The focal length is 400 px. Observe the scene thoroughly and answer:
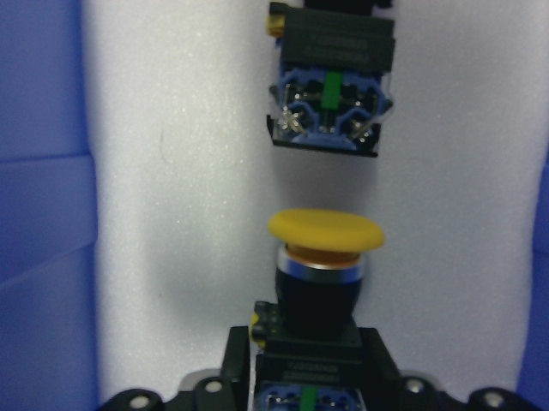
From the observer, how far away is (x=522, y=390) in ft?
0.526

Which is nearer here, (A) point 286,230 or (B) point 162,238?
(A) point 286,230

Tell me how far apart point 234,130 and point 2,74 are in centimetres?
7.1

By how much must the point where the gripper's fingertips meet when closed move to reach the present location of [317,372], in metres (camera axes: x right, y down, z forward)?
(0.000, -0.005, -0.035)

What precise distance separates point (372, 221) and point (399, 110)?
1.65 inches

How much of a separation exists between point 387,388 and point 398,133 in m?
0.087

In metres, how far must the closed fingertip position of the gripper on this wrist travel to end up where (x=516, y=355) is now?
0.086

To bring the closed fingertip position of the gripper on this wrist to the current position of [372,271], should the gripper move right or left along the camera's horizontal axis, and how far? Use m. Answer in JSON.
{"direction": "right", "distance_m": 0.025}

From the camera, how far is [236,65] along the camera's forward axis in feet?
0.468

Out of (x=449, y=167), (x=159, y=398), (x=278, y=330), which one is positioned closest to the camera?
(x=159, y=398)

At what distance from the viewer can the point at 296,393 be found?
12.6 cm

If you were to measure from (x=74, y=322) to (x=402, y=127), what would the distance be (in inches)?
5.43

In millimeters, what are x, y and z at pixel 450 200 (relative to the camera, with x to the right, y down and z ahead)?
(66, -2, 151)

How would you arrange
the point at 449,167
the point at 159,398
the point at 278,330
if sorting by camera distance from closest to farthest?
1. the point at 159,398
2. the point at 278,330
3. the point at 449,167

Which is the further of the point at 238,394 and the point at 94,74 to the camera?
the point at 94,74

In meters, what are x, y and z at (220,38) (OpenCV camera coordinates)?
(-0.020, -0.060, 0.141)

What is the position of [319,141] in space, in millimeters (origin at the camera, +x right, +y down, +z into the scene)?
(13, -20, 119)

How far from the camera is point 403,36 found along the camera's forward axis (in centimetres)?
14.1

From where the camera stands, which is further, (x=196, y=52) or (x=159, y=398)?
(x=196, y=52)

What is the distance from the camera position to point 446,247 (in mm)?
154

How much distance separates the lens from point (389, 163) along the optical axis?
14.9cm

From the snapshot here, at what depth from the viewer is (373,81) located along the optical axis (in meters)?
0.116

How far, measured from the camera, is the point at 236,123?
14.6 cm

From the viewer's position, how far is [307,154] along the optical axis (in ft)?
0.487

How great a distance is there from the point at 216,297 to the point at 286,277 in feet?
0.139

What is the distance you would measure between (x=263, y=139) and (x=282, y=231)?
3.7cm
